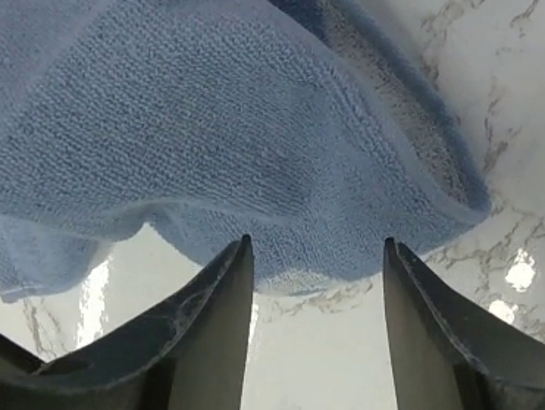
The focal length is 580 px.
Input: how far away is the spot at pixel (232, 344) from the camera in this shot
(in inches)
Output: It's 4.6 in away.
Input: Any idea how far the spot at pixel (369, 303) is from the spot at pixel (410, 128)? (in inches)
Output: Straight line: 2.8 in.
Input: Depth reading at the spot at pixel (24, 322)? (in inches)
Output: It's 12.0 in away.
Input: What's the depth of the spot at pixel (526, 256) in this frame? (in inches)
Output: 7.2 in, roughly.
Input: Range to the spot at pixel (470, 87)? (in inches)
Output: Roughly 6.8 in.
